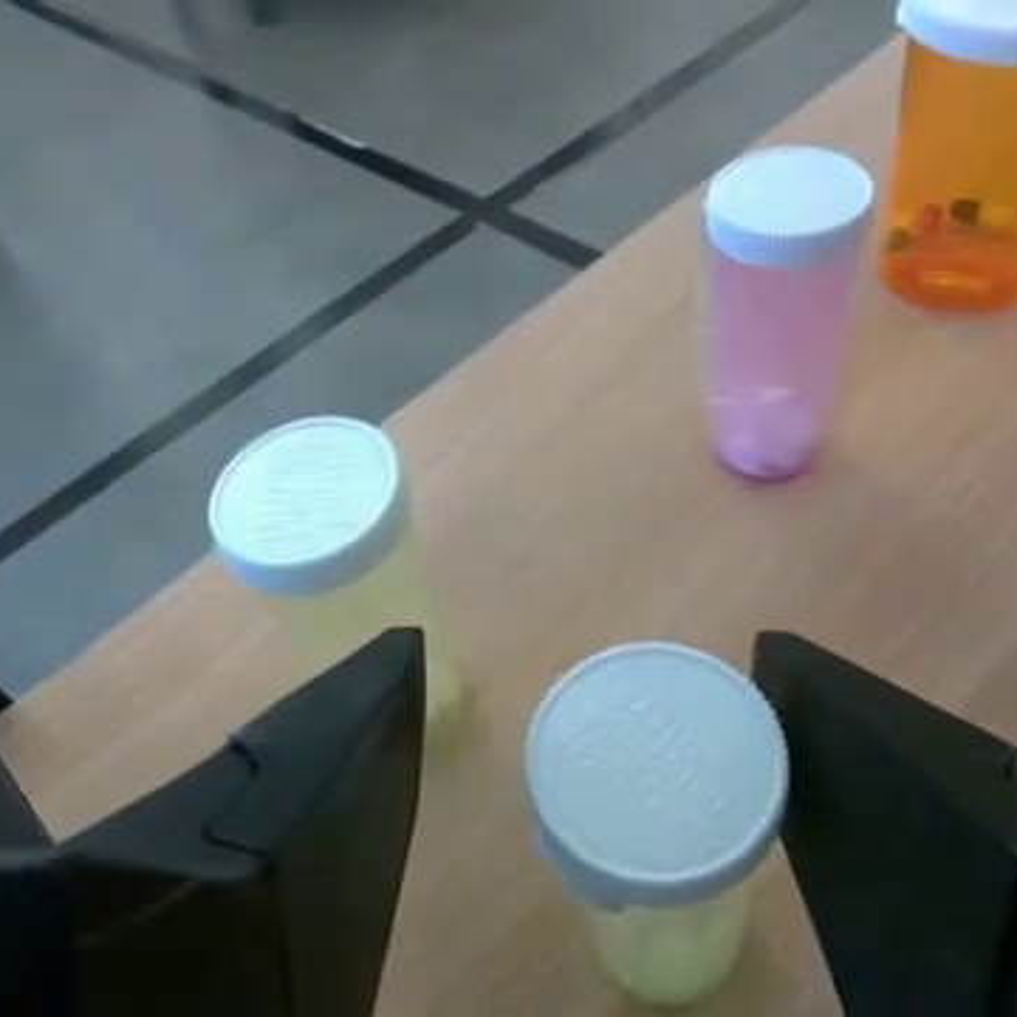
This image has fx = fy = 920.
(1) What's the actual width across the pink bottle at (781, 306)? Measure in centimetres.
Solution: 2.4 cm
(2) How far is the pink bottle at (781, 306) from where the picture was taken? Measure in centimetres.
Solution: 15.7 cm
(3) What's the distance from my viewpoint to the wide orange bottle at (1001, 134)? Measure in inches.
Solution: 7.2 in
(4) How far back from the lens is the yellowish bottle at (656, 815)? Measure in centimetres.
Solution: 8.0 cm
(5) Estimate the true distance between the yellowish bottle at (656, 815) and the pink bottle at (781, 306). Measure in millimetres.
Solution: 104 mm
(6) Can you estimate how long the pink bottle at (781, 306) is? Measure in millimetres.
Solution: 63 mm
